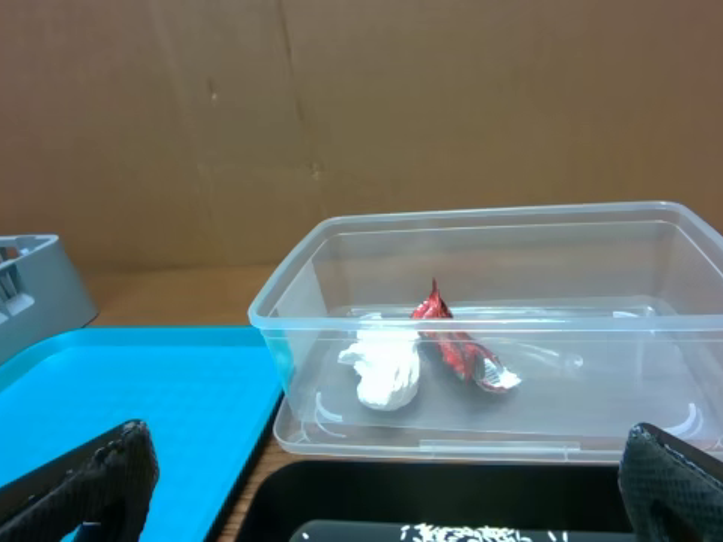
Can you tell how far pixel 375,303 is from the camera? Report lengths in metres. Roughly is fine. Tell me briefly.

The z-distance from the camera to pixel 375,303 is 0.50 meters.

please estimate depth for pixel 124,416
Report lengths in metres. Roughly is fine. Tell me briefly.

The camera is separated from pixel 124,416 by 0.42 meters.

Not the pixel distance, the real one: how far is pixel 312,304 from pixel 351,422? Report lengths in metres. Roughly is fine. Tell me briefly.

The distance of pixel 312,304 from pixel 351,422 is about 0.11 meters.

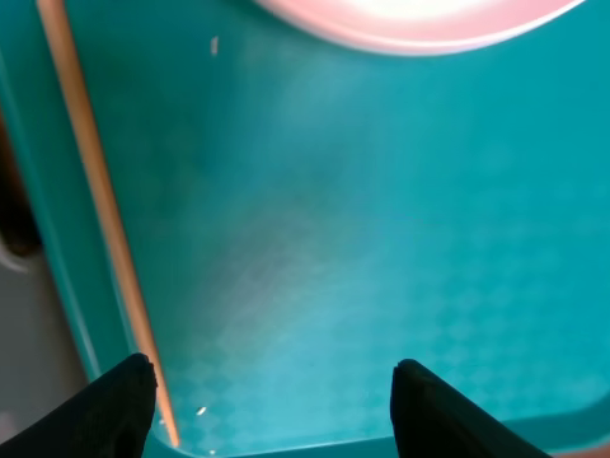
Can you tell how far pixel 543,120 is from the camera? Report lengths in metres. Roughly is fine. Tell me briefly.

The z-distance from the camera to pixel 543,120 is 0.17 meters.

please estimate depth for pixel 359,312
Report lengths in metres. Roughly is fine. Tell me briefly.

The camera is separated from pixel 359,312 by 0.20 meters.

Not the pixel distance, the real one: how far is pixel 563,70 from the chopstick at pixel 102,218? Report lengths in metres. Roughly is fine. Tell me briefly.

The distance of pixel 563,70 from the chopstick at pixel 102,218 is about 0.19 meters.

